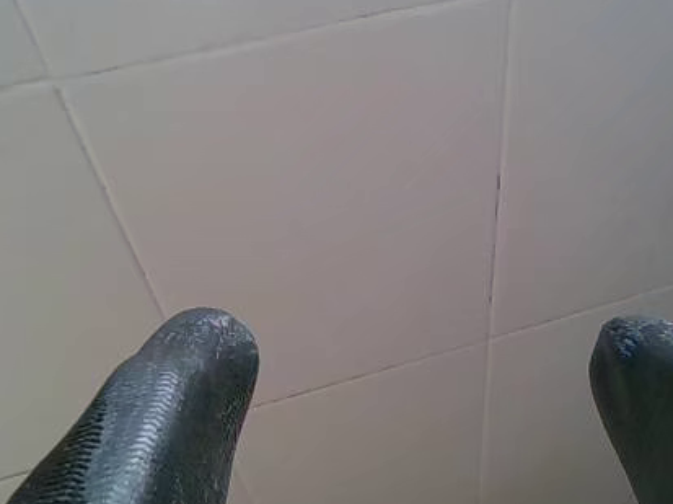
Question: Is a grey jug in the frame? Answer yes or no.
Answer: No

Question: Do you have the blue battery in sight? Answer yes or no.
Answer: No

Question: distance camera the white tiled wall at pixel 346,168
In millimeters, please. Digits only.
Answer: 323

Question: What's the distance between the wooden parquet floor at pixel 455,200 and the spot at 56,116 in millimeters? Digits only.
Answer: Can't see any wooden parquet floor

